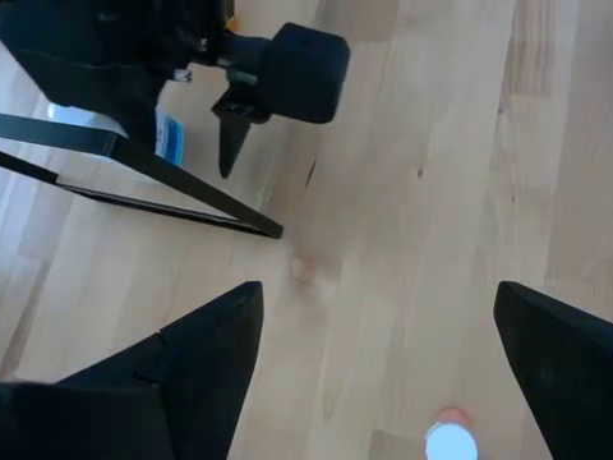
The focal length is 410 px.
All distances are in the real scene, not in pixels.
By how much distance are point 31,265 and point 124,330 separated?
133 mm

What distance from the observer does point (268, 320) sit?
328 millimetres

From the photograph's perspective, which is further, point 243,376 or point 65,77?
point 65,77

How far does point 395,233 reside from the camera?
30.9 cm

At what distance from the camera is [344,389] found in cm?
29.6

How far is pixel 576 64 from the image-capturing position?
0.961 feet

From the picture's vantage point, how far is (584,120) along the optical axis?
0.283 metres

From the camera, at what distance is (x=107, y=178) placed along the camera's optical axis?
1.158ft

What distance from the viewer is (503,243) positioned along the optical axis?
28.2cm

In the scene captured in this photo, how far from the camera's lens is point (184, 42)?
18.2 cm

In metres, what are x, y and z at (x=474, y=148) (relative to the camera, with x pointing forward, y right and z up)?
(0.304, 0.127, 0.061)

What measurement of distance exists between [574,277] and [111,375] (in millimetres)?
289

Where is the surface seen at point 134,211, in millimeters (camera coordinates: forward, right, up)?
(395, -158, 17)

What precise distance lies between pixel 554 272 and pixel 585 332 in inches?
9.08

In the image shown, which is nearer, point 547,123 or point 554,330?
point 554,330

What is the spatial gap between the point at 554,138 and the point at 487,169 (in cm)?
5.2

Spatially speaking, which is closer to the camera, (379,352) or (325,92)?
(325,92)

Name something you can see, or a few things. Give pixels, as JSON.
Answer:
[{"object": "small white-capped bottle", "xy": [451, 442]}]
